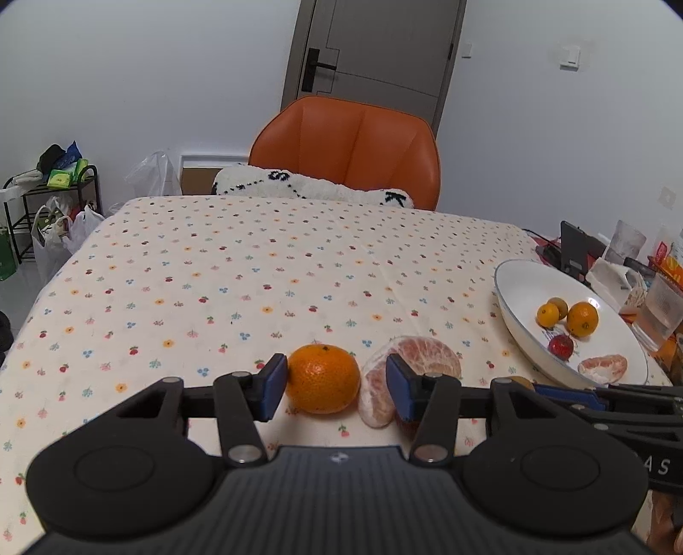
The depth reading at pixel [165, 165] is 1225mm.
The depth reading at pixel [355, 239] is 374mm.
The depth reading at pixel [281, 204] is 428mm.
